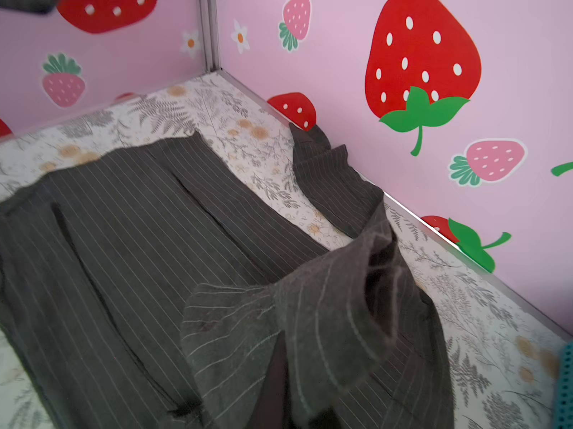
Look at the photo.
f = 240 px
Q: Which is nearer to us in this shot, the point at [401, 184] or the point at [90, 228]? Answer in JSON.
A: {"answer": "point at [90, 228]"}
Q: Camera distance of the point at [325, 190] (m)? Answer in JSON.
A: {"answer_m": 0.457}
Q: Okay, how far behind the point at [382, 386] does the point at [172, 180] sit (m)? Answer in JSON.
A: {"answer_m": 0.117}
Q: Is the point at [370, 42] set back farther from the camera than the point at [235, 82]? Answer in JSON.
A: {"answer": false}
